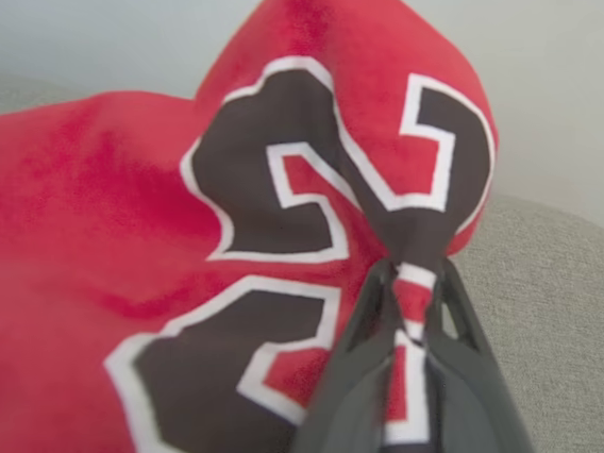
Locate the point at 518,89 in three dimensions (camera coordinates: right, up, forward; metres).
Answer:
(0.152, 0.099, 0.352)

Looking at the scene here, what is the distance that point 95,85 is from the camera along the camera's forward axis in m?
0.41

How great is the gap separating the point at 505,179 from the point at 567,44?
115 millimetres

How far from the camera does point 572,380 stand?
7.74 inches

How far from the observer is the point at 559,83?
0.34 meters

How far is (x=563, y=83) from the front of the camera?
34.3cm

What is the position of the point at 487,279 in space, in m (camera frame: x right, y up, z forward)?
(0.086, -0.024, 0.232)

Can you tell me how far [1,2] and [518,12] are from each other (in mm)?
324

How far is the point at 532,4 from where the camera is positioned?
313 millimetres

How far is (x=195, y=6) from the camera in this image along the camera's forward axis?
0.35 meters

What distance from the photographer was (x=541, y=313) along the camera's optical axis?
0.22m

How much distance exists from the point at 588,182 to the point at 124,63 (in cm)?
35.5

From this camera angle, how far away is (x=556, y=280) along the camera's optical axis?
0.24 m
